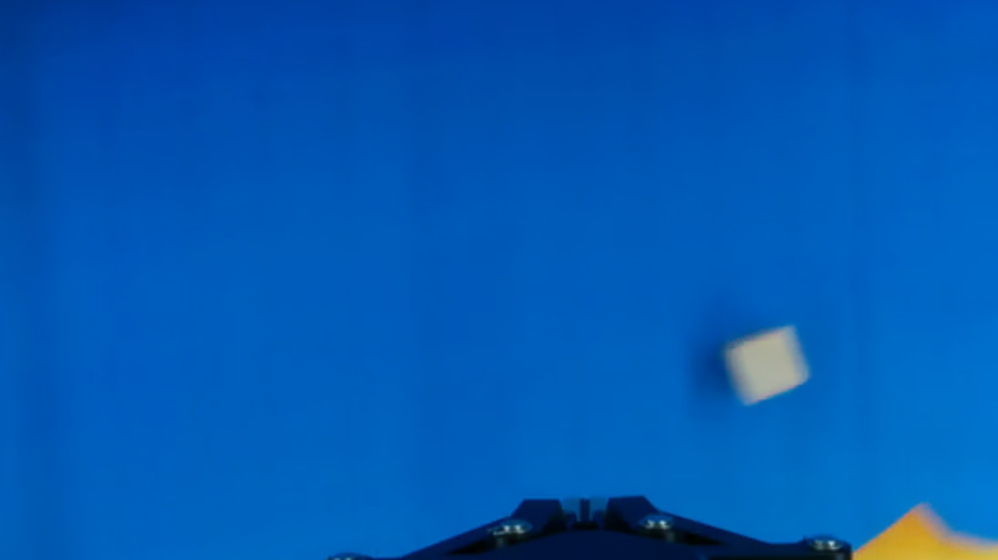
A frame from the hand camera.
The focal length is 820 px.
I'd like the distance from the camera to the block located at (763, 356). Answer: 429 mm.
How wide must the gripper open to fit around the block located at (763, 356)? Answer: My estimate is 39 mm.
